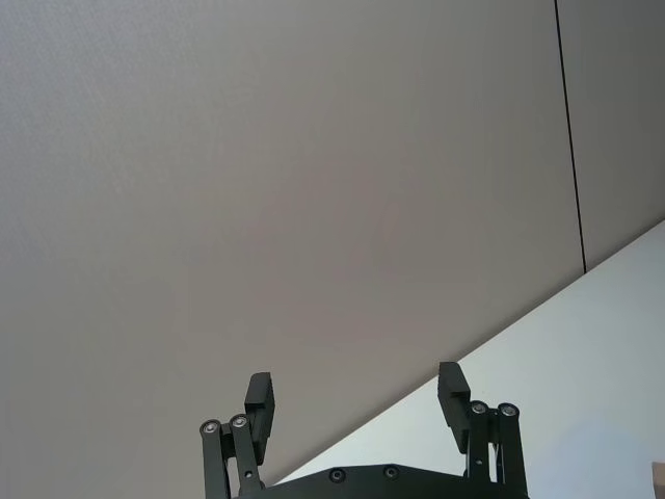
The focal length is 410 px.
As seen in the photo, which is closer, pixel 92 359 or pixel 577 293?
pixel 92 359

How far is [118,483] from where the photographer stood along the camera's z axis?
329 mm

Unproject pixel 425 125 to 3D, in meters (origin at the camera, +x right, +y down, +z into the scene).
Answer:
(0.096, -0.128, 0.415)

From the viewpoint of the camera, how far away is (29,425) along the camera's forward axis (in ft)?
0.968

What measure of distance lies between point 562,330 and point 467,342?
124 mm

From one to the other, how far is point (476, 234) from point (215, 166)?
12.02 inches

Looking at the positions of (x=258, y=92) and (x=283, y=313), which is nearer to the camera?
(x=258, y=92)

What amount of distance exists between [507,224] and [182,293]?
38.2 centimetres

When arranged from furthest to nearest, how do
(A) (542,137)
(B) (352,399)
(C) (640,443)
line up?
(A) (542,137) → (B) (352,399) → (C) (640,443)

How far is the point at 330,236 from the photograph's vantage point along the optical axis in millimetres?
384

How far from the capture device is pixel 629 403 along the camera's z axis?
1.023ft

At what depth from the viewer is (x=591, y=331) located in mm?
386

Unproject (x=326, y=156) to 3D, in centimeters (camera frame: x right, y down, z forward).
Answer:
(-0.4, -8.5, 36.9)

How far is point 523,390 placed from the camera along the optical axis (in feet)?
1.110

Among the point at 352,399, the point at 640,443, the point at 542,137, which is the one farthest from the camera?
the point at 542,137

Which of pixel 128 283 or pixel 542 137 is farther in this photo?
pixel 542 137

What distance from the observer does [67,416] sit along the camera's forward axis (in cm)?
30.5

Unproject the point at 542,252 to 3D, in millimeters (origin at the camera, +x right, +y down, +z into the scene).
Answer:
(281, 1, 541)

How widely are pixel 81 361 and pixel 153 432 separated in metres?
0.085

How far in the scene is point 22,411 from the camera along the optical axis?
0.292 meters

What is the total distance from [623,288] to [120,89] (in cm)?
50.7

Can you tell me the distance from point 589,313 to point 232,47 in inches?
16.25

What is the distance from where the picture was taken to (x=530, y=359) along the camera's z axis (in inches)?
14.46
